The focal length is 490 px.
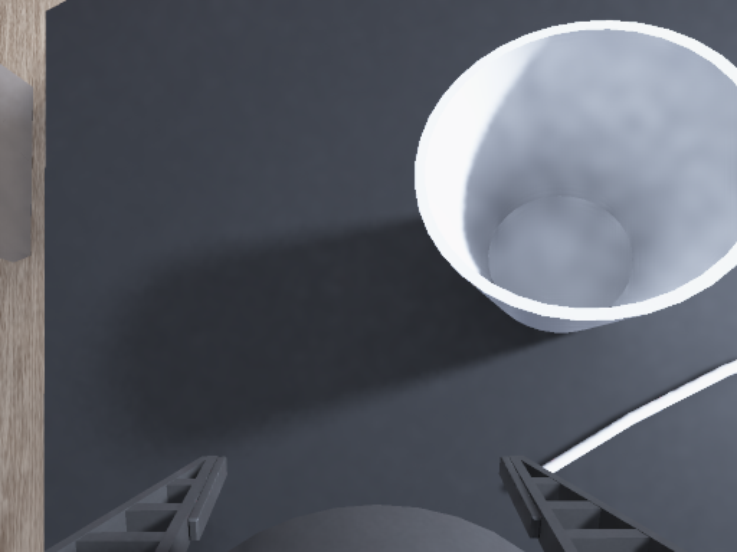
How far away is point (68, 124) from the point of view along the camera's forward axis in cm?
32.4

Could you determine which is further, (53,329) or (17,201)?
(17,201)

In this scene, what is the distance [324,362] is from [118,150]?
197 millimetres

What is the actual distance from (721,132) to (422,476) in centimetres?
15.5

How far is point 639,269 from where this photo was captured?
18.5 cm

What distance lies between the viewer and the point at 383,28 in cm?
27.2

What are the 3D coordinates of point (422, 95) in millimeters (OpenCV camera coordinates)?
(28, -93, 251)

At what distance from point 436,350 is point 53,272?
231 millimetres

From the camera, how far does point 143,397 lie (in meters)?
0.245

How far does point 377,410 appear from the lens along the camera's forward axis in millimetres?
210

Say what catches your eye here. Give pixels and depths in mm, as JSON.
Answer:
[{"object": "cup", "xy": [586, 173], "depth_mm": 193}]

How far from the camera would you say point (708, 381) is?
0.175 m

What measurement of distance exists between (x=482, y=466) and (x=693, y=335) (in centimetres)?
9.4

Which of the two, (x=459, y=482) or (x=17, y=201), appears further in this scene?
(x=17, y=201)

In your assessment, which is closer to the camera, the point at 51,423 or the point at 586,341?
the point at 586,341

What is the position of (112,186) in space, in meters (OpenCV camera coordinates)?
(-0.155, -0.054, 0.295)

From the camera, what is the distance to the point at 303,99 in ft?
0.896

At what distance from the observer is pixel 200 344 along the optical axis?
0.802ft
